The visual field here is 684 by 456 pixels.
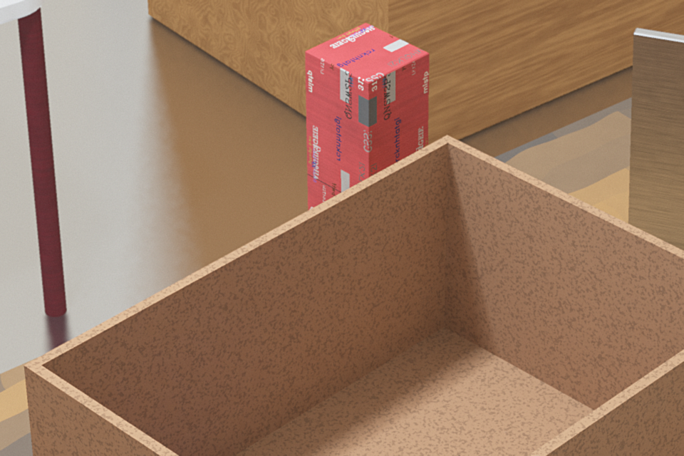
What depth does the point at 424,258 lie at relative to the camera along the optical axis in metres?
1.79

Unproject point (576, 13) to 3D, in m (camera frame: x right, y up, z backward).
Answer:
(0.334, 0.305, -3.381)

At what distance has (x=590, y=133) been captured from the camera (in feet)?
6.87

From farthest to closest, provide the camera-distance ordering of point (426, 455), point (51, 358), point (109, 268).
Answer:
point (109, 268)
point (426, 455)
point (51, 358)

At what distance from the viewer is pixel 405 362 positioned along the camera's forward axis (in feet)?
5.93

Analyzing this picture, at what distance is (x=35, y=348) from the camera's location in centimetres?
293.7

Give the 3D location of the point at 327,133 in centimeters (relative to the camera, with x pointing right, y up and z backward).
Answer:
(-1.1, 7.3, -183.1)

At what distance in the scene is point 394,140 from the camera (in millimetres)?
1819

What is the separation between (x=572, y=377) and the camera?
1.76m

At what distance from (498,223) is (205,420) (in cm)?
26.4

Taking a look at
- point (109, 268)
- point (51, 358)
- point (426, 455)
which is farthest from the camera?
point (109, 268)

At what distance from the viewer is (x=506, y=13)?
3.29 meters

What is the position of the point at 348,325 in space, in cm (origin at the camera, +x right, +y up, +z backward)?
(0.5, -7.2, -175.4)

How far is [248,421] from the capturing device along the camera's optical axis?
1.71 metres

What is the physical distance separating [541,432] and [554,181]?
350mm

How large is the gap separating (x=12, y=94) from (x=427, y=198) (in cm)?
179.0

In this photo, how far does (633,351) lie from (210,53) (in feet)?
6.31

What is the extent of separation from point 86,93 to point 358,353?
5.747ft

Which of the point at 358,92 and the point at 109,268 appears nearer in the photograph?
the point at 358,92

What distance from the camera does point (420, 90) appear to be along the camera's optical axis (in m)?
1.82

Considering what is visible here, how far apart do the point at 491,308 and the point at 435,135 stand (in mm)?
1521

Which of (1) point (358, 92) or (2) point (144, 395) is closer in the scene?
(2) point (144, 395)

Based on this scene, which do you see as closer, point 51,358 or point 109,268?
point 51,358
